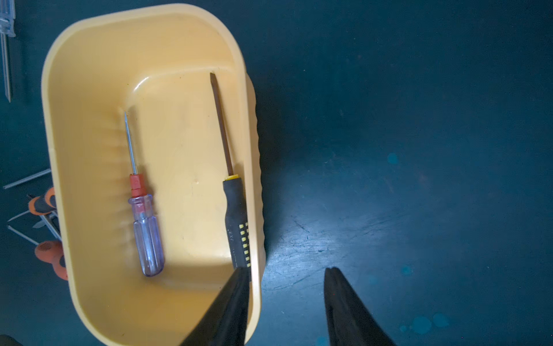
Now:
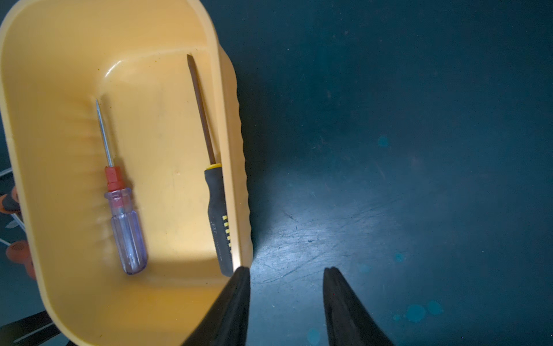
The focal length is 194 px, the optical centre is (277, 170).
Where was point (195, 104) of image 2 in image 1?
[215, 118]
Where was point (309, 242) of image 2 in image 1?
[319, 252]
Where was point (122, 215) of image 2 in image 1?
[143, 220]
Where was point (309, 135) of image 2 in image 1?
[322, 151]
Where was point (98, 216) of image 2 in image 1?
[121, 220]
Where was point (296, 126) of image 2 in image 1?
[309, 142]
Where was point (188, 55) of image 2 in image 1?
[211, 74]
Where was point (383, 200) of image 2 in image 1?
[391, 215]
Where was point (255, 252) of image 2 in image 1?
[267, 259]
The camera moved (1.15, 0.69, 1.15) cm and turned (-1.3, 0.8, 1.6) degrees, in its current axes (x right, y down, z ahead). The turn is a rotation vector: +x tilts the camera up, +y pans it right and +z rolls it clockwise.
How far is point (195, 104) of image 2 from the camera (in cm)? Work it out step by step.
Match in image 1: (215, 118)
Lens distortion: small
Corrected for the turn = (215, 118) rotated by (1.3, -0.8, -1.6) degrees = (210, 115)
Shift in x = 210 - 195 = 15 px
Pixels from centre = 210 - 277 = -67 px
Depth = (focal length × move right - pixels from centre × move ahead) / shift = (194 × 1.15 - (-67) × 1.15) / 15 = (223.1 - (-77.05)) / 15 = 300.15 / 15 = 20.0 cm
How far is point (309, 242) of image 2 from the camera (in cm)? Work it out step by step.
Match in image 1: (319, 252)
Lens distortion: small, but non-square pixels can throw off triangulation
Depth ≈ 19.8 cm
